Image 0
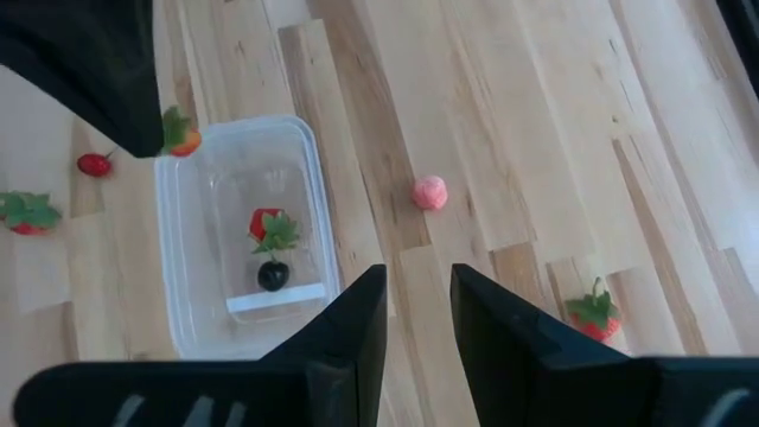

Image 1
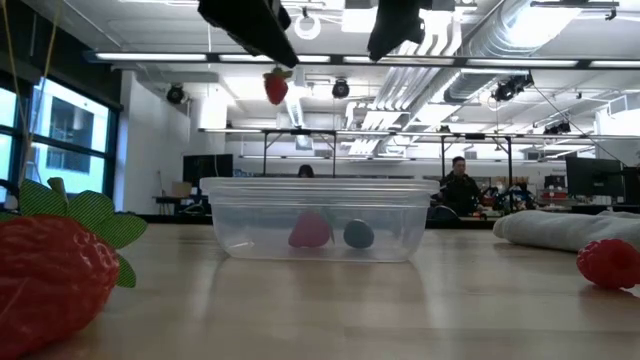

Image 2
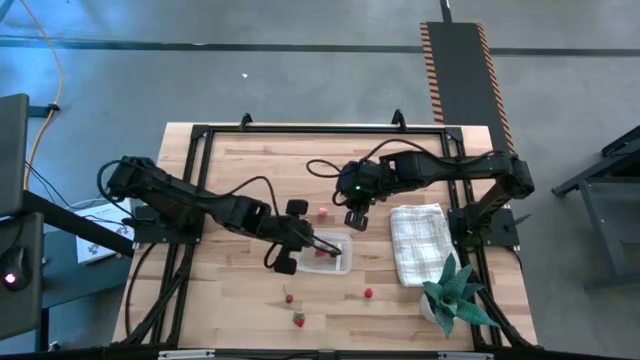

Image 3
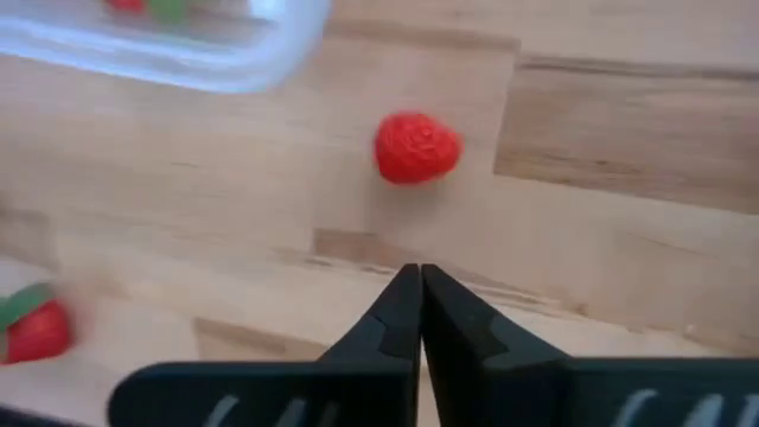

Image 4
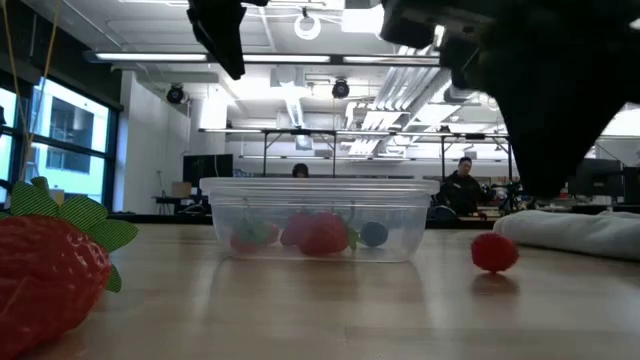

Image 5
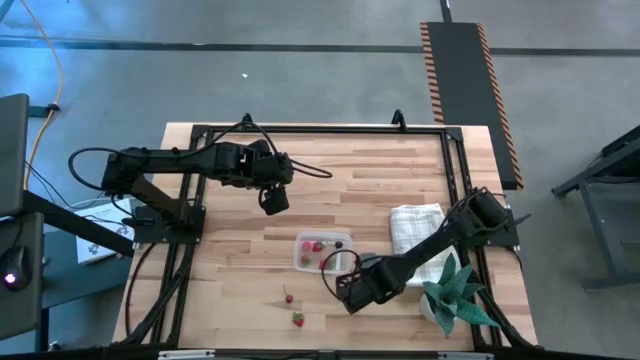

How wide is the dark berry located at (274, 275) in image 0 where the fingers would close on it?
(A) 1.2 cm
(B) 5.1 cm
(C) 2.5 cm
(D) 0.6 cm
C
